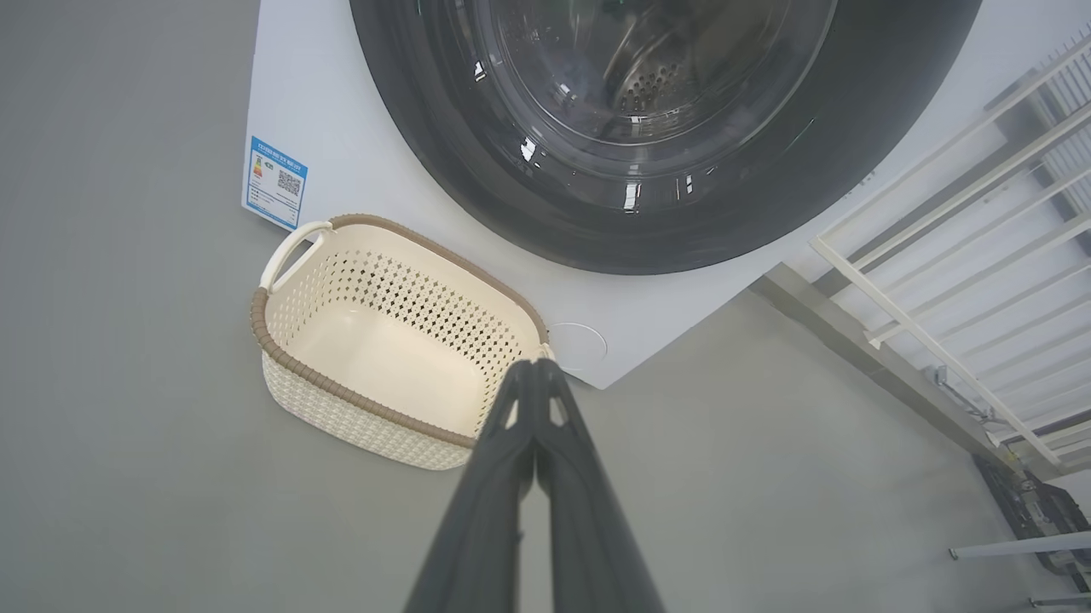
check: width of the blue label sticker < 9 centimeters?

yes

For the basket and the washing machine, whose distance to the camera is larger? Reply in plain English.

The basket is deeper.

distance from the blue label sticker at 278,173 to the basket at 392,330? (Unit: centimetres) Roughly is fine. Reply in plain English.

They're about 22 centimeters apart.

